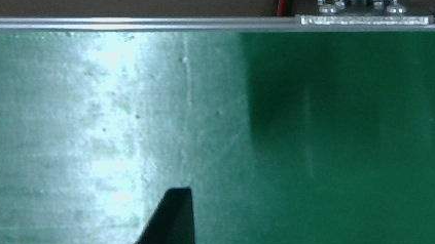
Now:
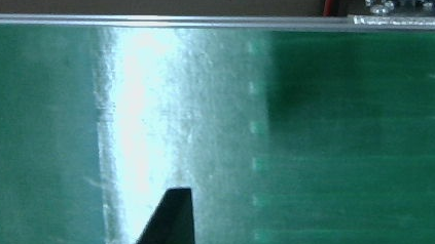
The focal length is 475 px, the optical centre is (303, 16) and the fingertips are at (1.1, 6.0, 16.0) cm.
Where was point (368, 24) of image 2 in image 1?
[316, 24]
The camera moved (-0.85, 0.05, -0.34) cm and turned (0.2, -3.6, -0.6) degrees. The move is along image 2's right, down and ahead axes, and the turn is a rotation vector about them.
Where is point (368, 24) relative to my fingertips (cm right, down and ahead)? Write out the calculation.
In image 1: (316, 24)
Lens distortion: small
With the camera's turn undone = (316, 24) rotated by (-0.2, 3.6, 0.6) degrees = (346, 26)
Disparity in x = 346 - 368 = -22 px
Pixels from centre = 346 - 303 = 43 px
Depth = (focal length · move right - pixels from centre · move ahead) / disparity = (475 · (-0.85) - 43 · (-0.34)) / (-22) = (-403.75 - (-14.62)) / (-22) = -389.13 / (-22) = 17.7 cm
Right of the camera = (x - centre x) · depth / focal length = (368 - 303) · 17.7 / 475 = 2.4 cm
Down from the camera = (y - centre y) · depth / focal length = (24 - 16) · 17.7 / 475 = 0.3 cm
Offset = (right, down, depth) - fingertips = (2.4, 0.3, 17.7) - (1.1, 6.0, 16.0) = (1.3, -5.7, 1.7) cm
Between the fingers? no
